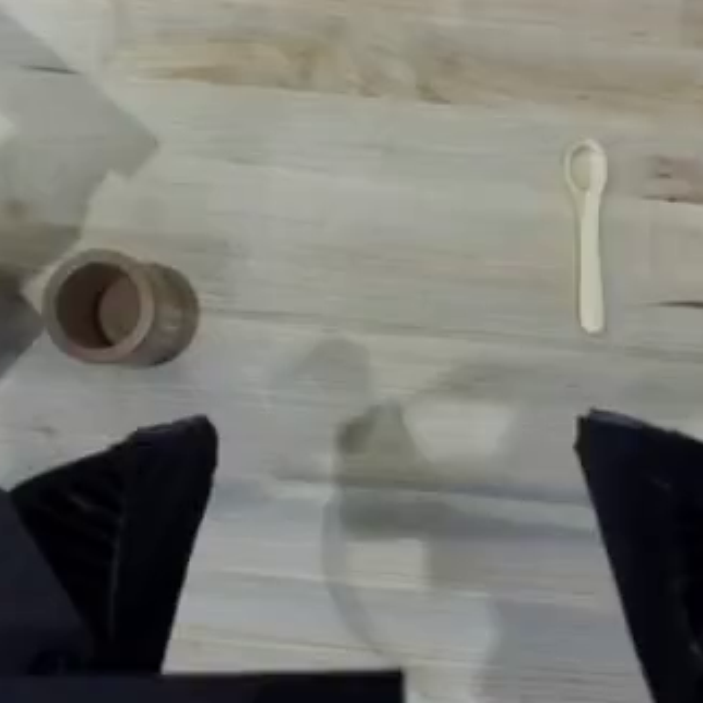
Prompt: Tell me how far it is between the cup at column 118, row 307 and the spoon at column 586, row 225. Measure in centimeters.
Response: About 26.9 cm

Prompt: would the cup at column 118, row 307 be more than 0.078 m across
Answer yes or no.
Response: No

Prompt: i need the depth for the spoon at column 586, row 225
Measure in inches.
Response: About 18.1 in

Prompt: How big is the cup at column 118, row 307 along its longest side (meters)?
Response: About 0.084 m

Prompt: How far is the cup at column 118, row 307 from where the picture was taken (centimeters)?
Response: About 44.2 cm

